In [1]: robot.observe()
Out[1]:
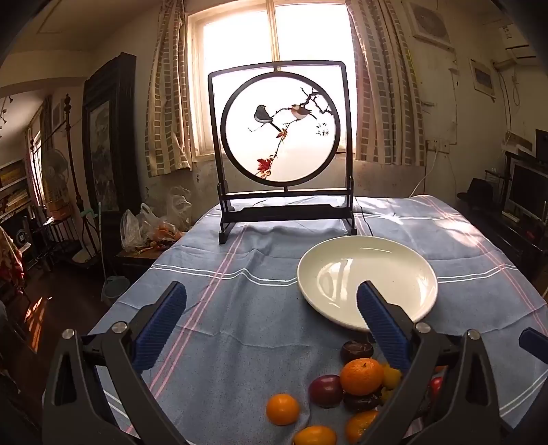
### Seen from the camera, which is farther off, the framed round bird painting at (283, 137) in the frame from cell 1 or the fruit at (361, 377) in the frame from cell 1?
The framed round bird painting sits farther back.

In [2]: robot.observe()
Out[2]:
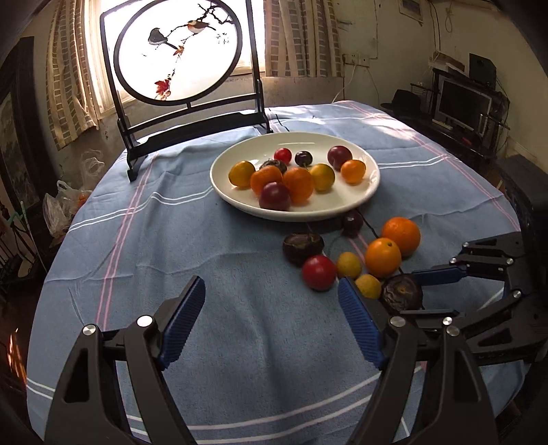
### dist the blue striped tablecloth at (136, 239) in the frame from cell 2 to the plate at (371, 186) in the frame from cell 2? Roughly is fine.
Looks like 0.32 meters.

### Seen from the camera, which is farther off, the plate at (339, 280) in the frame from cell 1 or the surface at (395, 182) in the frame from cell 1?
the surface at (395, 182) in the frame from cell 1

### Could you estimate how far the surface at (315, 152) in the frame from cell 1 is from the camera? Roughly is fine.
It's 0.50 meters away.

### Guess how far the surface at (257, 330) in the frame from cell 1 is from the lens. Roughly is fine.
0.27 meters or so.

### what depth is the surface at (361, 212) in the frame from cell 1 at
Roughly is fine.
Roughly 0.64 meters from the viewpoint.

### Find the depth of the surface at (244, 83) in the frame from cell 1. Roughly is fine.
It's 0.43 meters away.

